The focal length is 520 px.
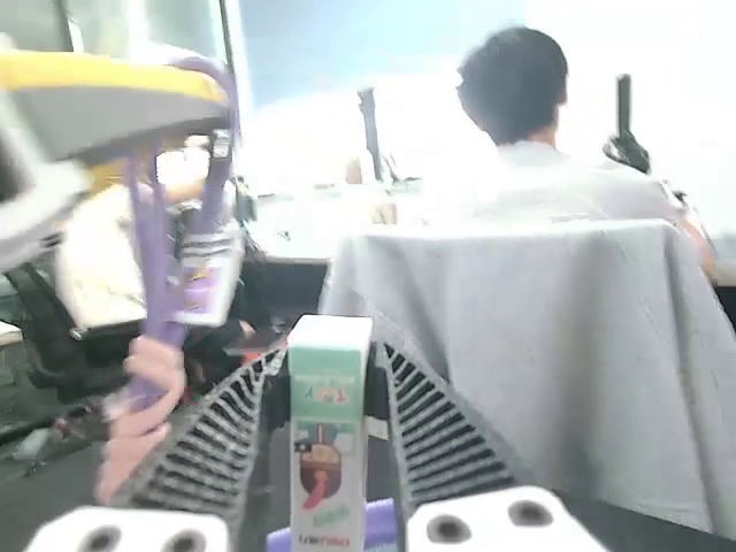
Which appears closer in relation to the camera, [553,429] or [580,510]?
[580,510]

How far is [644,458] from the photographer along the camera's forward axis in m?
0.577

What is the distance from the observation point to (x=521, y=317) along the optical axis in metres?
0.639

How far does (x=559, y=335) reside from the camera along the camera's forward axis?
62.0 cm

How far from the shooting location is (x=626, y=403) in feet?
1.929

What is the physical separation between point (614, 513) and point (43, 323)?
202.6cm

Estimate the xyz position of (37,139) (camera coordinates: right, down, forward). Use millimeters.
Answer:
(-86, -34, 138)

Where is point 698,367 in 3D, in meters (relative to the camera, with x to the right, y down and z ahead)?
(0.365, 0.106, 0.566)

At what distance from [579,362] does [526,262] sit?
13.1cm

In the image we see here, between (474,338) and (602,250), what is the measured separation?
0.185 m

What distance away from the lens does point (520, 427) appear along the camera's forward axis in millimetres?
643

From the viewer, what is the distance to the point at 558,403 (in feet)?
2.053

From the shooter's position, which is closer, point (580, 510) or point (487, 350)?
point (580, 510)

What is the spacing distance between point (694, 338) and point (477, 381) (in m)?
0.244

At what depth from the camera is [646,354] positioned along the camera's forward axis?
1.882ft

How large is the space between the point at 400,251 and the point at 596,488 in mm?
372

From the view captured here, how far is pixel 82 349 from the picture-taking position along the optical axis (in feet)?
6.636

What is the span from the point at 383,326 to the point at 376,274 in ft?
0.238

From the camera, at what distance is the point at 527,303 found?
635mm

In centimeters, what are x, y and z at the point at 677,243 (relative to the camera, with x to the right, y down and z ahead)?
(34.4, -2.9, 56.9)
